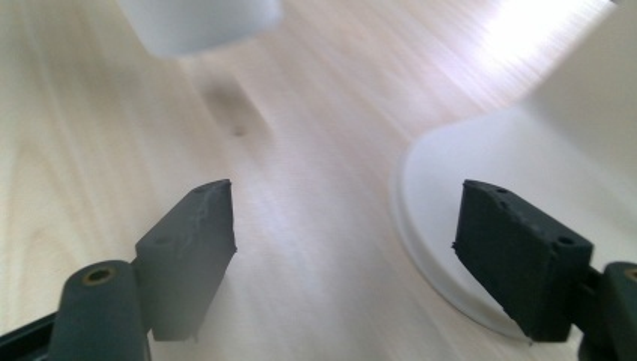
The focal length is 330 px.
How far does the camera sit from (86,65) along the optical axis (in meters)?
0.160

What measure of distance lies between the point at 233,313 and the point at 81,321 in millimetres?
65

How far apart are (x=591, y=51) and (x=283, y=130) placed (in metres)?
0.151

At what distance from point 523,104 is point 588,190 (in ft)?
0.183

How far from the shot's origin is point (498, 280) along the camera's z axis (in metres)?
0.081

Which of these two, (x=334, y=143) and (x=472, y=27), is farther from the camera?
(x=472, y=27)

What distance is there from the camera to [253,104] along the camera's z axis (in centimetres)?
16.8

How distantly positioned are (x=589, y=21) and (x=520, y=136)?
24.4 centimetres

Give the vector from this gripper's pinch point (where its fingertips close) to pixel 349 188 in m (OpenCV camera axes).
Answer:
(0.005, -0.003, 0.036)

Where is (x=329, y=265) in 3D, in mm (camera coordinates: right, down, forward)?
(5, 33, 125)

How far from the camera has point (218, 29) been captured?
126 mm

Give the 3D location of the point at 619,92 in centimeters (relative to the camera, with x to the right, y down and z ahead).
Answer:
(13.7, -4.0, 14.7)

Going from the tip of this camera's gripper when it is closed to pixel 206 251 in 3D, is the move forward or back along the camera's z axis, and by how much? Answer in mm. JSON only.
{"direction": "back", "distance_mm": 35}

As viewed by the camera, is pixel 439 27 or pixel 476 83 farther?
pixel 439 27

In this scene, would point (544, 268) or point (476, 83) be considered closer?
point (544, 268)

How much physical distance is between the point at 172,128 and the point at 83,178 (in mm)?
41

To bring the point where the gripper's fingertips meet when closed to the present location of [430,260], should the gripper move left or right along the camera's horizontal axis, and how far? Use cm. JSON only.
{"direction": "right", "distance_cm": 3.5}

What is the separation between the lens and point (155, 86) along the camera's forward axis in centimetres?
16.2

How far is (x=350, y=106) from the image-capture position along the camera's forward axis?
18.0 cm

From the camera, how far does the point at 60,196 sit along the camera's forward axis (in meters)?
0.120

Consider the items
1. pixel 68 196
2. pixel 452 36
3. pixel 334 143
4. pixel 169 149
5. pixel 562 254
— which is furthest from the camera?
pixel 452 36

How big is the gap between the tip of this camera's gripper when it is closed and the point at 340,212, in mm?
29

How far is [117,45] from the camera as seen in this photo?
17.3cm

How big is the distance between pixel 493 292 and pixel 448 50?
199mm

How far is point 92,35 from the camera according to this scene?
17.3 cm

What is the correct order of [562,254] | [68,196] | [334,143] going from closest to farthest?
[562,254], [68,196], [334,143]

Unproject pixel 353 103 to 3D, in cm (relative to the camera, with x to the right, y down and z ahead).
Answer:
(2.0, -4.3, 18.3)
